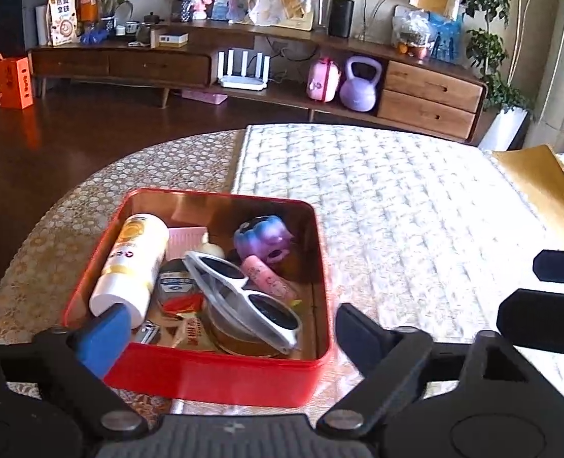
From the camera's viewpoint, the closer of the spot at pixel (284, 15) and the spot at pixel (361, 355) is the spot at pixel (361, 355).
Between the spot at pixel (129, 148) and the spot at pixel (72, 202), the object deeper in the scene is the spot at pixel (129, 148).
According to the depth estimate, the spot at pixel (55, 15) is 162 centimeters from the camera.
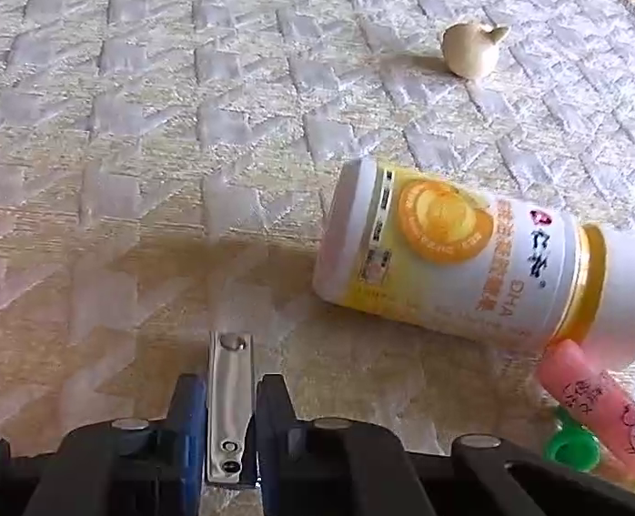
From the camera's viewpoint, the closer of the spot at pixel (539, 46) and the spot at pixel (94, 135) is the spot at pixel (94, 135).
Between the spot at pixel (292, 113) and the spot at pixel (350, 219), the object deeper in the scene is the spot at pixel (292, 113).
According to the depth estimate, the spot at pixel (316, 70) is 31 centimeters from the camera.
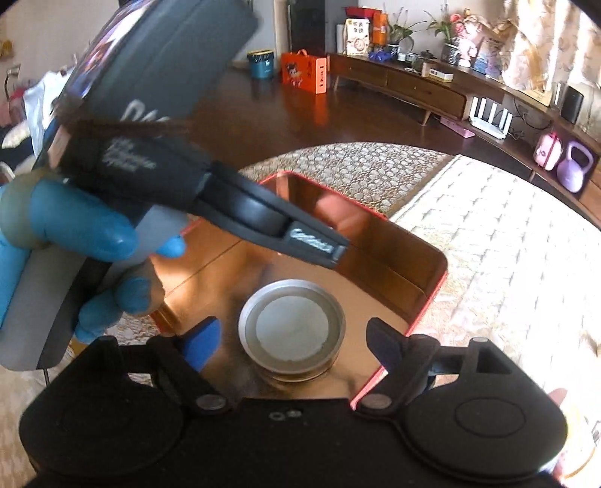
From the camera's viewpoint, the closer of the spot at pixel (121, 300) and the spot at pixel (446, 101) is the spot at pixel (121, 300).
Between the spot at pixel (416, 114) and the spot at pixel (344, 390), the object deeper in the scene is the spot at pixel (416, 114).
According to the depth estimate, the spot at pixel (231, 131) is 159 centimeters from the camera.
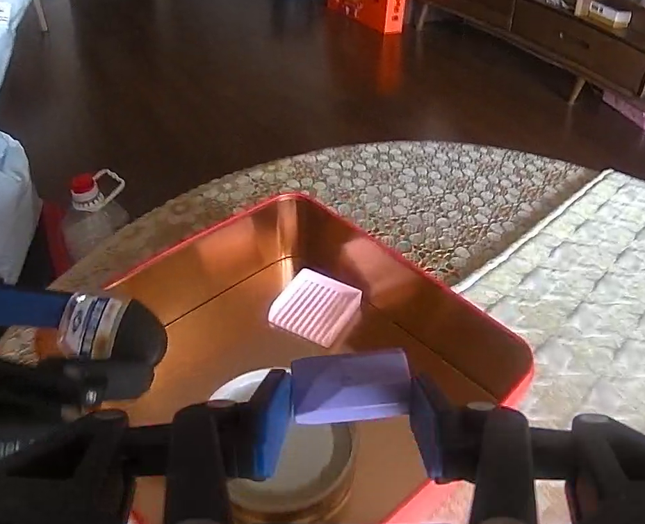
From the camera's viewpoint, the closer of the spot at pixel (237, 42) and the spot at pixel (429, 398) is the spot at pixel (429, 398).
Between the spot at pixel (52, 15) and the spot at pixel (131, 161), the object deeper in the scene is the spot at pixel (52, 15).
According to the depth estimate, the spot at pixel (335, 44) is 205 centimeters from the camera.
